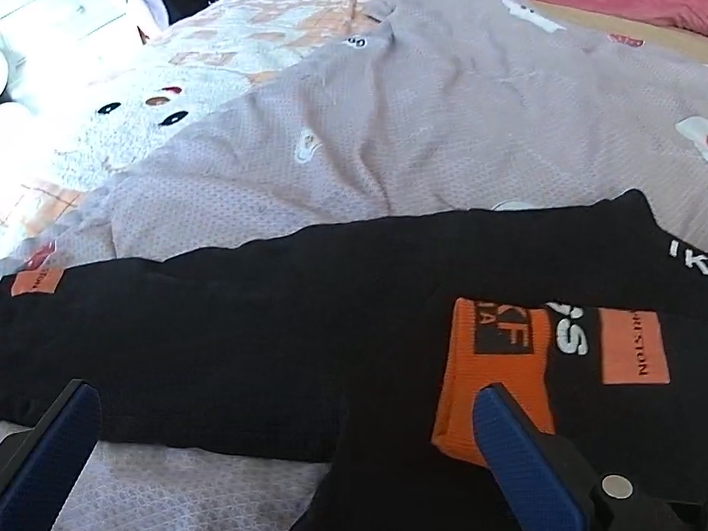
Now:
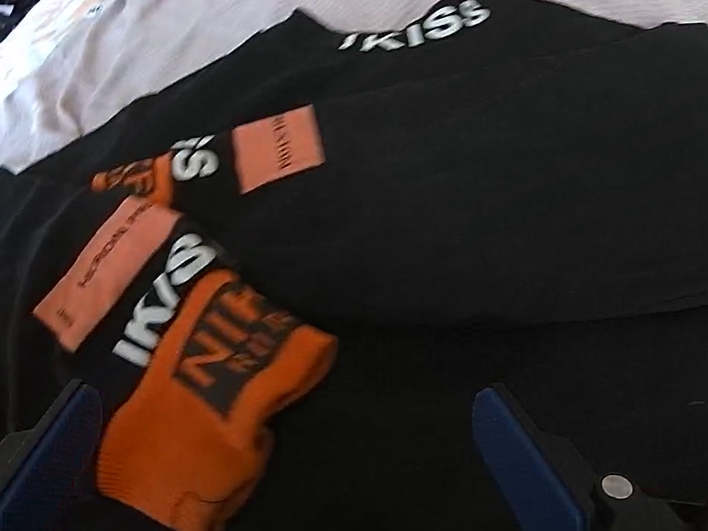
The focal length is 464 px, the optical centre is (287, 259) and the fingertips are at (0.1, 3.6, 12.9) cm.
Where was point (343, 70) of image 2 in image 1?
[671, 280]
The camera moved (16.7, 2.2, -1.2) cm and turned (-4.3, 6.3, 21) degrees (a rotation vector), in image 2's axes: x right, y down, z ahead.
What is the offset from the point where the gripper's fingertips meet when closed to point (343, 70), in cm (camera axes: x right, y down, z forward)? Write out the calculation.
Same point in image 1: (671, 280)
Lens distortion: too large to triangulate
Depth by eye ≈ 24.2 cm
Right of the camera ≈ 3.1 cm
Down from the camera ≈ -10.5 cm
From the fingertips = (right, down, depth) − fingertips = (3.1, -10.5, 24.2) − (0.1, 3.6, 12.9) = (3.0, -14.1, 11.3) cm
Would the fingertips close on that exact spot? no
